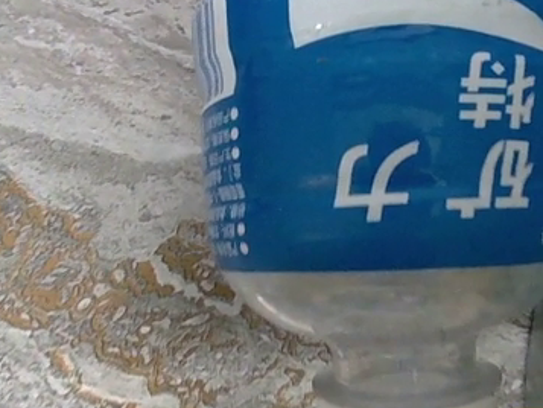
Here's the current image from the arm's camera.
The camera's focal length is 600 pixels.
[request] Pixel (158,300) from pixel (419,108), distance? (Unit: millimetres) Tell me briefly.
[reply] That's roughly 79 mm.
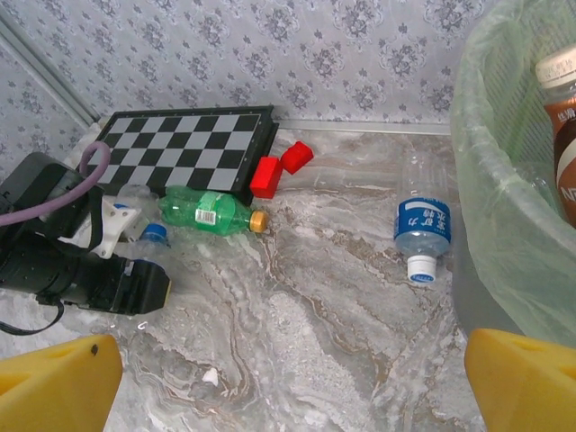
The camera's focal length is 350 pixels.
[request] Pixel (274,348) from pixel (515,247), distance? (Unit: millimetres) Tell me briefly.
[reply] That's roughly 326 mm.
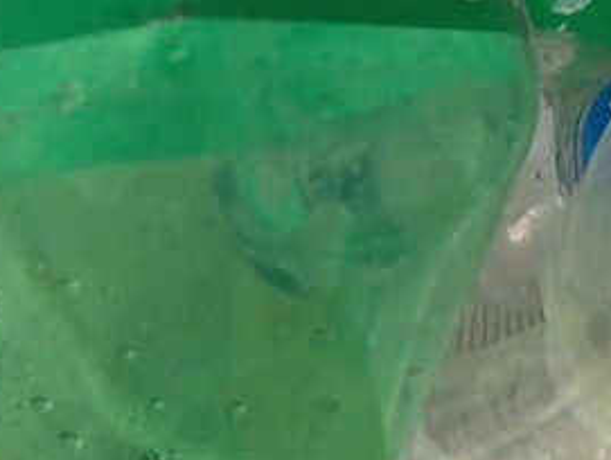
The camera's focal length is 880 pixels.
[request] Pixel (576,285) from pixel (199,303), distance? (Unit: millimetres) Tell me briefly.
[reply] That's roughly 71 mm.
